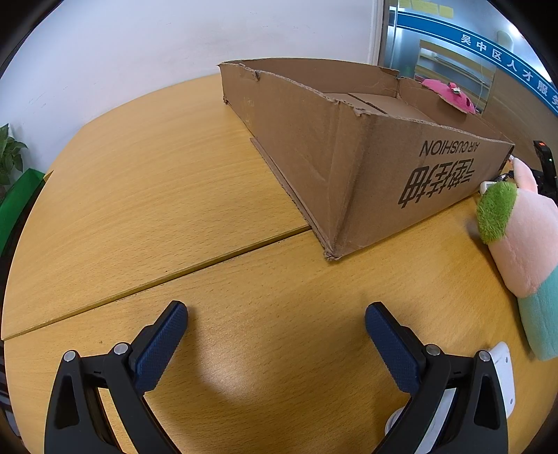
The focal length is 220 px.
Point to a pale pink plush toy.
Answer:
(523, 238)

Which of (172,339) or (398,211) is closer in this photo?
(172,339)

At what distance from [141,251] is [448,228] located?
0.265 metres

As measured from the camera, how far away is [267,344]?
0.106 meters

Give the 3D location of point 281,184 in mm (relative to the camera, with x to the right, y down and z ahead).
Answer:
(4, -48, 180)

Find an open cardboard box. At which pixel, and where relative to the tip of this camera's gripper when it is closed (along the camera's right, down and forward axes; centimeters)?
(366, 167), offset (4.0, -6.6, -4.7)

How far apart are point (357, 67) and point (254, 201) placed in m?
0.429

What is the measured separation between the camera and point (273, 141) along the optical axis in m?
0.171

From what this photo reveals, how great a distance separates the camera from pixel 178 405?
0.268 ft

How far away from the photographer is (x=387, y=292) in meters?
0.122

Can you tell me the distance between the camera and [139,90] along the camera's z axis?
0.521m

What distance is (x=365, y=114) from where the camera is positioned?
2.55 inches

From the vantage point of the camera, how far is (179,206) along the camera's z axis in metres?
0.167

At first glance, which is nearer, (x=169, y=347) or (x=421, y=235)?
(x=169, y=347)

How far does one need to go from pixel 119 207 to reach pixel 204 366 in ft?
0.562

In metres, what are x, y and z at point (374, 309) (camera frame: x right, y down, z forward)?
(0.050, 0.035, 0.098)

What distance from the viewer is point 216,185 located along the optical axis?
18.2cm

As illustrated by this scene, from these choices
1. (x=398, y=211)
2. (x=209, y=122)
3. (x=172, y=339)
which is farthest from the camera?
(x=209, y=122)

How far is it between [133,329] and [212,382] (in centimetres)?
6.1

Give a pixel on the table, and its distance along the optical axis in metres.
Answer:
(146, 195), 0.179 metres
